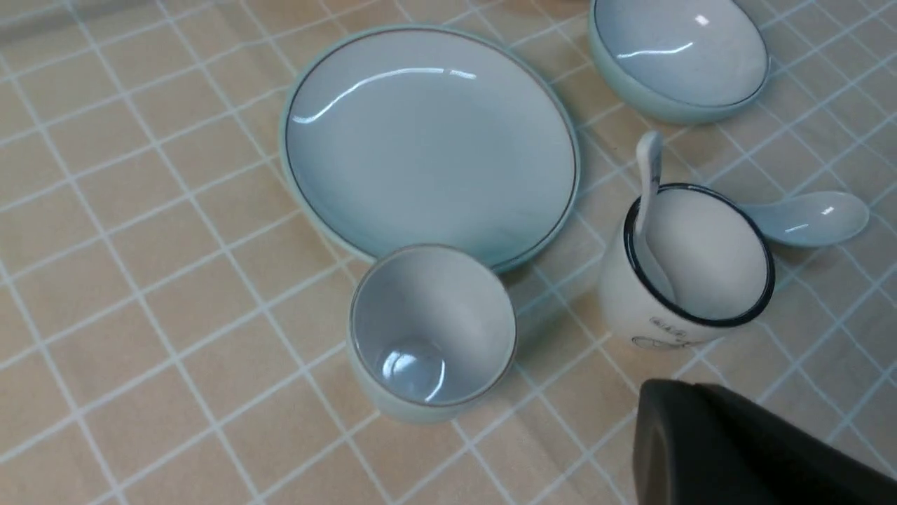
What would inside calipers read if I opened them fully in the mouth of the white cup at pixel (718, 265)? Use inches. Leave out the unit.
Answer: 3
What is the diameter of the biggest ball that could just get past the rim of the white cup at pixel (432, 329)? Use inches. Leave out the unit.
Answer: 3
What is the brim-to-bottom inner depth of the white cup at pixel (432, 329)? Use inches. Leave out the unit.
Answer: 3
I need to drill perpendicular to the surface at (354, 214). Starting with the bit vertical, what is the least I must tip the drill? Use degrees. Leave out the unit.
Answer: 16
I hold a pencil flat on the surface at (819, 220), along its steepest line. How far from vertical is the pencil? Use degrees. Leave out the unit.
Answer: 60
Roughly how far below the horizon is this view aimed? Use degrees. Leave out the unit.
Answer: 60
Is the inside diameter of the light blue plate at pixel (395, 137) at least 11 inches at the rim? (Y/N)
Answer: N
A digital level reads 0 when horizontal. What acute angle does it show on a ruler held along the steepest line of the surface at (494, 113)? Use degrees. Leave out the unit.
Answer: 10
